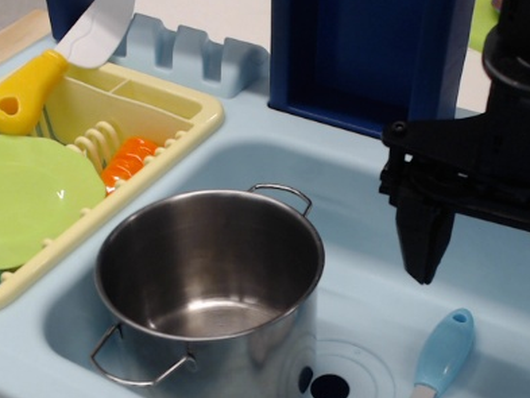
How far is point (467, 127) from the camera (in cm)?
29.8
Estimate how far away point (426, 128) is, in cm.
29.9
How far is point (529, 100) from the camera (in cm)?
25.3
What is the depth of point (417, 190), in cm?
30.1
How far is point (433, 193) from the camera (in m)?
0.304
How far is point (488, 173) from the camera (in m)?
0.281
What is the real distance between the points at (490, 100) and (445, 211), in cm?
7.1
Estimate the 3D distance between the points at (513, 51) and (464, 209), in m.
0.072
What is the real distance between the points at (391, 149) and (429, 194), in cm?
2.2
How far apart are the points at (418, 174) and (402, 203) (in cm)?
1.2
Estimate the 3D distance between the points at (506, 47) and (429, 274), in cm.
10.9
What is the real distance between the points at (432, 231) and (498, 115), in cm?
5.9
